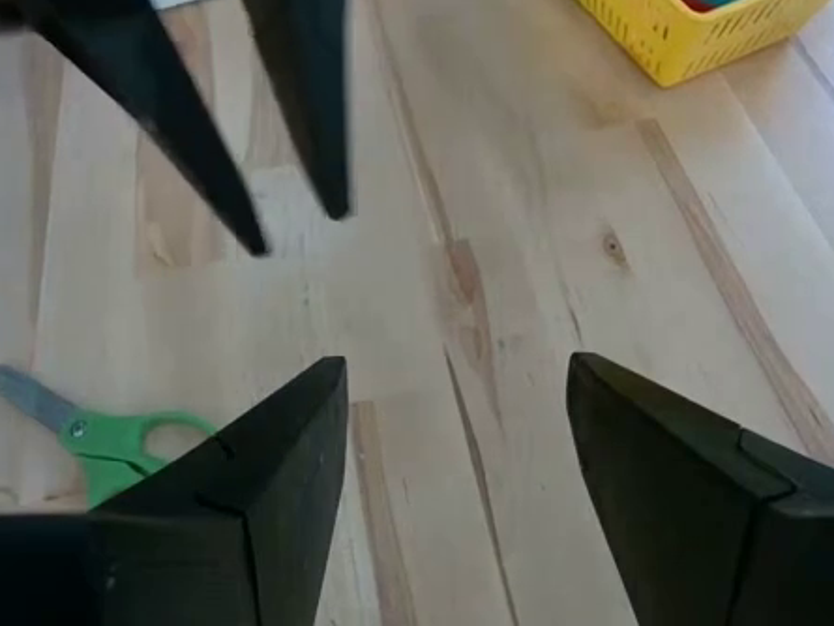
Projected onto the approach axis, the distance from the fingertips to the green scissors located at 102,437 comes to 10.6 centimetres.
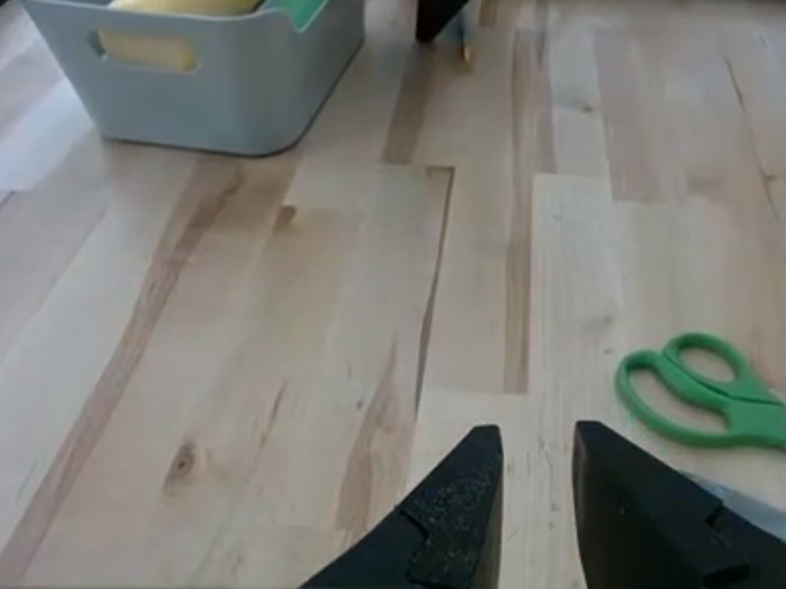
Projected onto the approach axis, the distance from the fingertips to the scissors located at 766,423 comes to 13.4 centimetres.
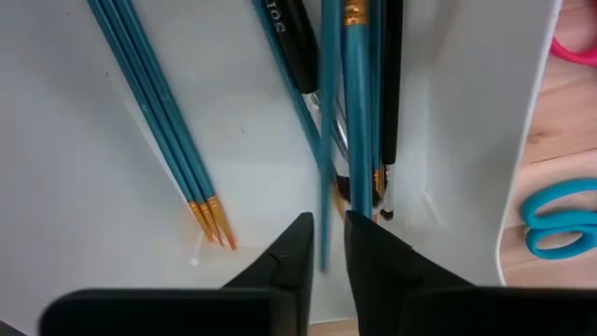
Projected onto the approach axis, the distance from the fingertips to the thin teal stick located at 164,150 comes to 3.4 centimetres.
